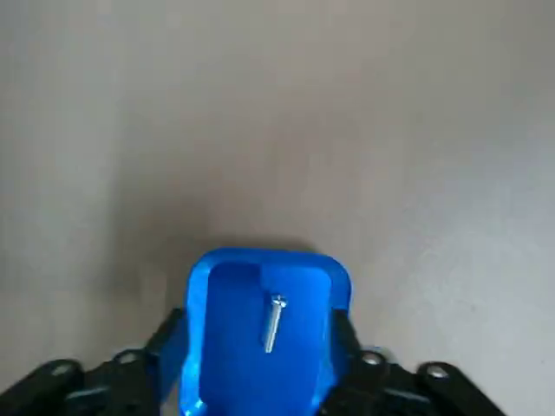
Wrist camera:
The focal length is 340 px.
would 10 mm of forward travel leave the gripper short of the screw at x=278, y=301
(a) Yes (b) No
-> (a) Yes
